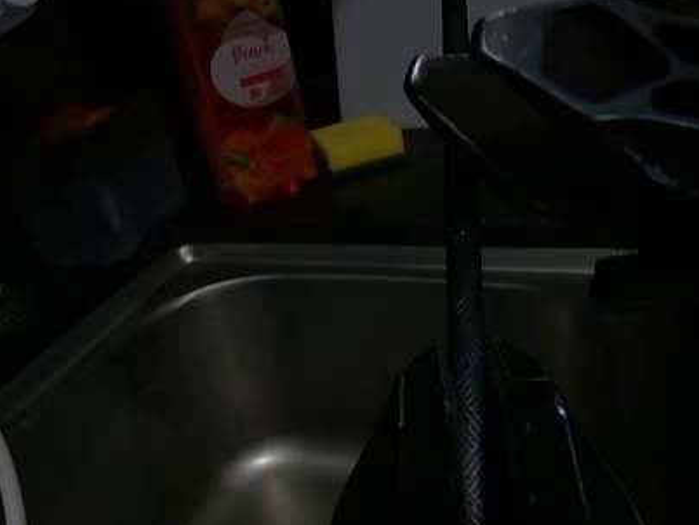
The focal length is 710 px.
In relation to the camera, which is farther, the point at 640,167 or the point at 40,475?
the point at 40,475

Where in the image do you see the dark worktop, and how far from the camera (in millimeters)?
(268, 221), 583 millimeters

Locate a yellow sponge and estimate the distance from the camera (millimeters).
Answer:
(357, 145), 634 millimeters

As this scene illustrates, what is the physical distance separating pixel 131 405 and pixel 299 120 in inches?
10.54

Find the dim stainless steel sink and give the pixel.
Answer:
[181, 393]

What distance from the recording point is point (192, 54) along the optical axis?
0.55m

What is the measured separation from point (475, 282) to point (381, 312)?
17.30 inches

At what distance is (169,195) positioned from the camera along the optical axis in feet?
2.03

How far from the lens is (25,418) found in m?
0.44

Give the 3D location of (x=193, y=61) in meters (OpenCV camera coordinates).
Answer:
(-0.120, -0.155, 0.554)

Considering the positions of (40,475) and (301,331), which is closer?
(40,475)

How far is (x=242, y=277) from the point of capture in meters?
0.56

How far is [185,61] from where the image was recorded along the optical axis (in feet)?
1.85

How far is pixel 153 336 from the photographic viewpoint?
53.7 cm

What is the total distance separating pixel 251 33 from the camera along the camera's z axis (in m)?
0.56

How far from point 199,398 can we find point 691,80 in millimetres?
522

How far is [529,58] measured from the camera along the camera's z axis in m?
0.09

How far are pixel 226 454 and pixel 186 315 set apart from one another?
124mm

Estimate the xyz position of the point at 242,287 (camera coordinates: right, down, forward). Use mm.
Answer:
(-84, 20, 560)

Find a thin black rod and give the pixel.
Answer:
(456, 166)

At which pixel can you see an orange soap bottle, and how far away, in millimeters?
(240, 80), 566 millimeters

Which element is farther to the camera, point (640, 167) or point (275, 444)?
point (275, 444)
